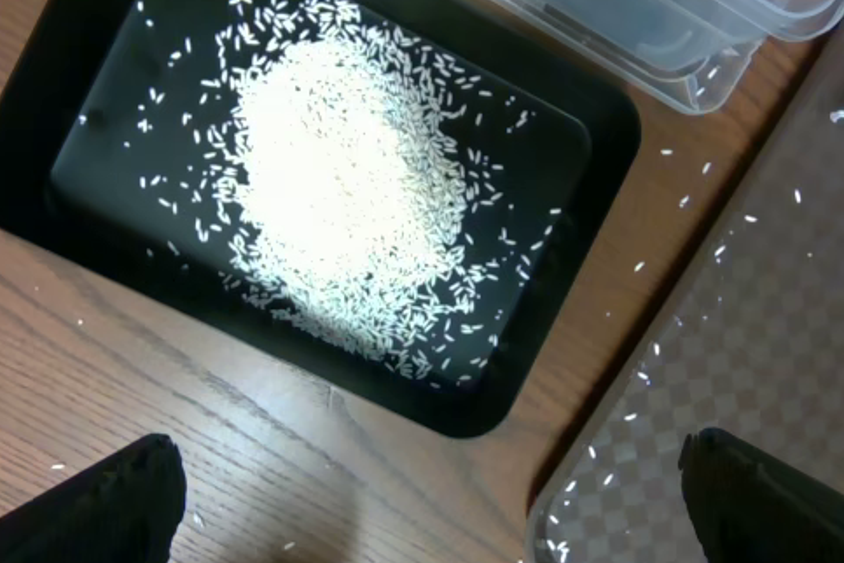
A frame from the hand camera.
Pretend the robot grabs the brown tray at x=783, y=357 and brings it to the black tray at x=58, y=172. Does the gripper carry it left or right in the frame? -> Left.
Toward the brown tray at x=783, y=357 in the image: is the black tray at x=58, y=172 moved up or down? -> Down.
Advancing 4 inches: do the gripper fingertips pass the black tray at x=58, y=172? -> No.
